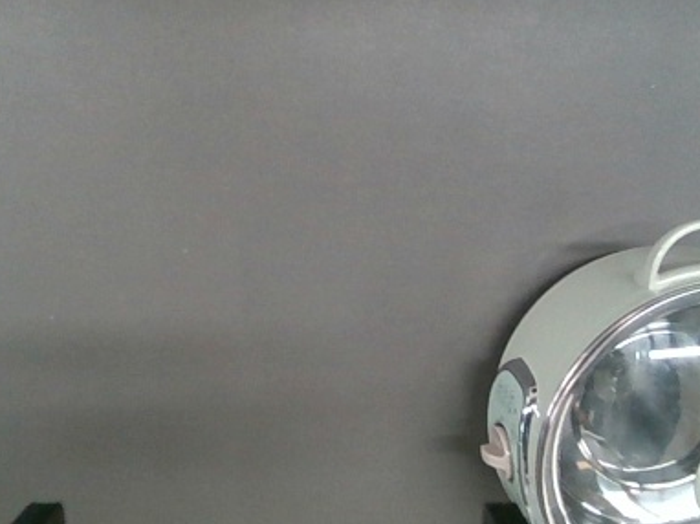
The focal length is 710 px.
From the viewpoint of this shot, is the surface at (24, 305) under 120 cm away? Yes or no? yes
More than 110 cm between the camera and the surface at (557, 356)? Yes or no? no
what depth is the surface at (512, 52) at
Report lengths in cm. 54.1 cm
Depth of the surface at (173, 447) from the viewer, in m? 0.584 m
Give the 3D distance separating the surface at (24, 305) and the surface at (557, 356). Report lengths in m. 0.410 m
